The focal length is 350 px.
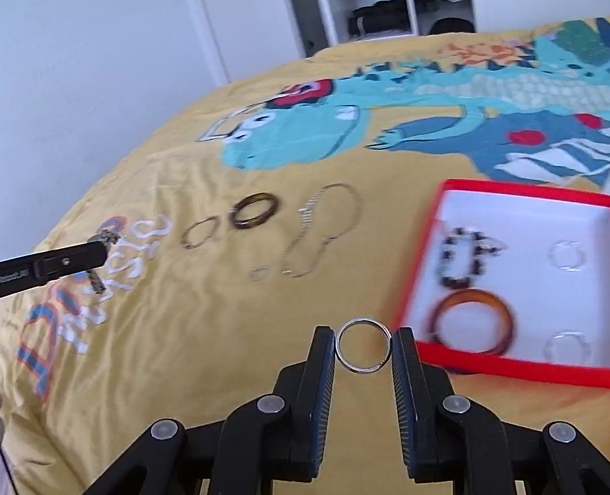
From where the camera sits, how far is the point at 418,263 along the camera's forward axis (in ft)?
0.985

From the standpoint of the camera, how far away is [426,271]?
0.322 m

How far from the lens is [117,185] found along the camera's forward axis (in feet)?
2.663

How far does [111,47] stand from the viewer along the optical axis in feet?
5.096

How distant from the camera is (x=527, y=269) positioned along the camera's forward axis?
0.942ft

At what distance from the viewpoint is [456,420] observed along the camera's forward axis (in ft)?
0.223

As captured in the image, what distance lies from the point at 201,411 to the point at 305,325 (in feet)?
0.433

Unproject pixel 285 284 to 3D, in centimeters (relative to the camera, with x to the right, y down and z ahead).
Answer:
(-2.2, 4.0, 38.4)

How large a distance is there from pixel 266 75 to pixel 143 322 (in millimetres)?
1087

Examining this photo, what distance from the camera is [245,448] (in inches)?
2.55

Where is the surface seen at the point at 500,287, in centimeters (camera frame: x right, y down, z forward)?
(17.9, 3.8, 28.6)

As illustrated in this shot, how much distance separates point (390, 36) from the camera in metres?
1.426

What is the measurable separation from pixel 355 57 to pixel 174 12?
174.1 centimetres

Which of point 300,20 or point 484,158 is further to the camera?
point 300,20

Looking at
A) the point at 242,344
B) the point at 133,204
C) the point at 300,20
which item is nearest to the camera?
the point at 242,344

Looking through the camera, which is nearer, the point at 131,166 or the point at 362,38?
the point at 131,166

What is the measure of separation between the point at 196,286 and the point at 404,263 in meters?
0.254
